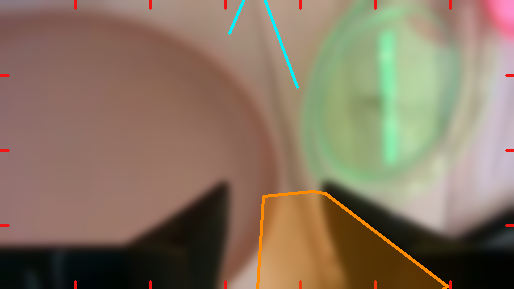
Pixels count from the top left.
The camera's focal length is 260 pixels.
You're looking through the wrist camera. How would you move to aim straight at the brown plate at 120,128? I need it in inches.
Left 3.1 in, up 0.7 in

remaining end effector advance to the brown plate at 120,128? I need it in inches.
1.3 in

